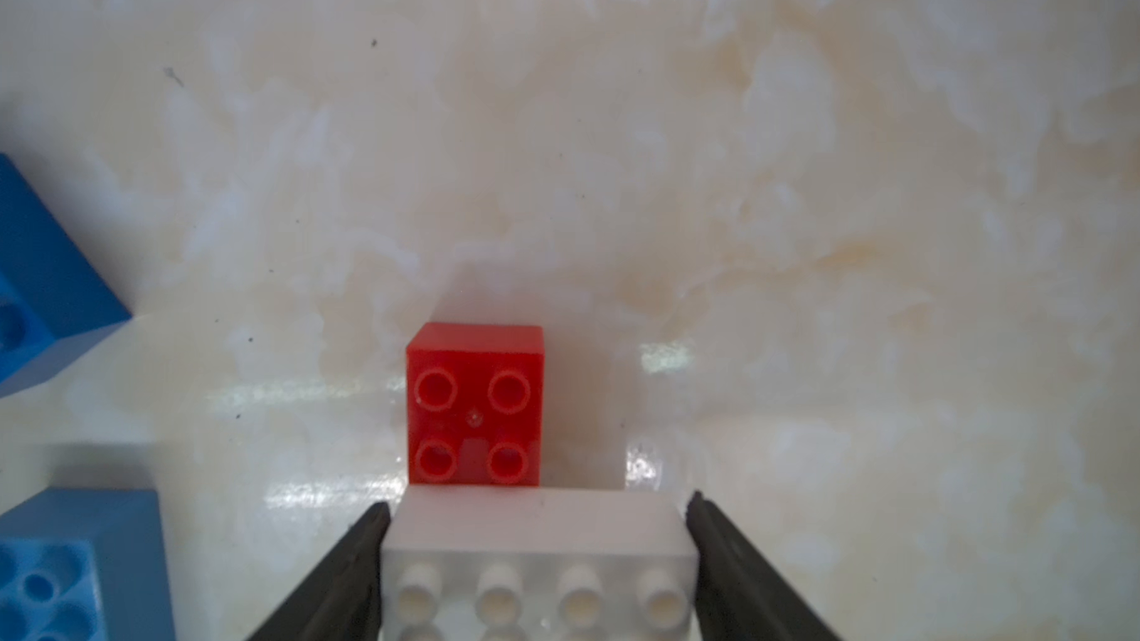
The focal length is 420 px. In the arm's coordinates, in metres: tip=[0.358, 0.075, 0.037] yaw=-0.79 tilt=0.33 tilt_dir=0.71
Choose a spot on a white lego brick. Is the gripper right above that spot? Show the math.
White lego brick: at (536, 585)
Spot straight below the gripper: (545, 535)
Error right in the image ~ -0.002 m
Error up in the image ~ 0.004 m
Image right, in the arm's axes = (cos(yaw), sin(yaw)) = (cos(-0.79), sin(-0.79)) = (0.704, -0.710)
Image up, in the arm's axes = (-sin(yaw), cos(yaw)) = (0.710, 0.704)
Move = error right * image right + error up * image up = -0.002 * (0.704, -0.710) + 0.004 * (0.710, 0.704) = (0.001, 0.004) m
Target = tip + move = (0.358, 0.075) + (0.001, 0.004) = (0.359, 0.079) m
Length of the move = sqrt(0.001**2 + 0.004**2) = 0.004 m
Lined up (within 0.02 m)? 0.004 < 0.02, so yes
